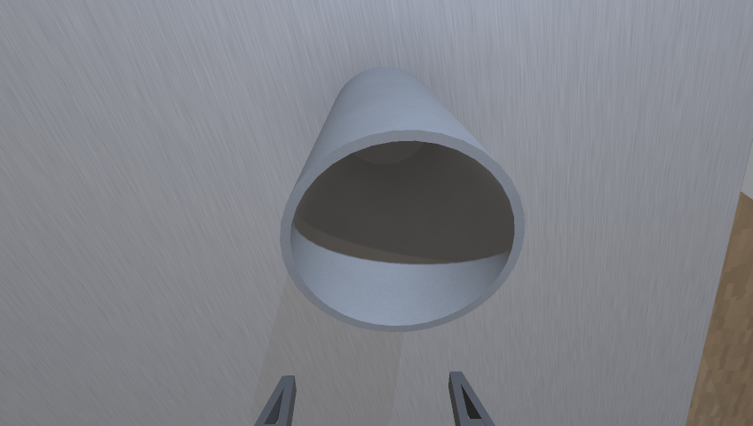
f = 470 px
> Based on the wrist camera, what up or down move of the end effector aligns it with point (424, 62) in mm? Answer in a sentence.
In the end effector frame, the vertical misalignment between the approach axis and point (424, 62) is 53 mm up.
> How far does the arm still need to advance before the fingertips are even with point (126, 209) in mm? Answer in a sentence.
Point (126, 209) lies ahead of the gripper tips, along the gripper axis, by 133 mm.
> Tell the distance of the fingers tips to the cup near (399, 211). In mm, please. Answer in a sentence.
The gap between the jaw tips and the cup near (399, 211) is about 92 mm.
> From the camera's perspective on the wrist, up or down to point at point (681, 54)? Answer in a sentence.
For the jaws to point directly at point (681, 54), the camera frame direction is up.
> Is the gripper going to be short of point (424, 62) even after moving 90 mm in the direction it points?
Yes
> Compared with the jaws, is point (681, 54) on the left or the right? Answer in a sentence.
Aligning the TCP with point (681, 54) requires a shift to the right.
> is point (126, 209) left of the jaws
Yes
> For the next grasp on point (424, 62), shift left or shift right? Tell me briefly.
To reach point (424, 62), the hand has to go right.
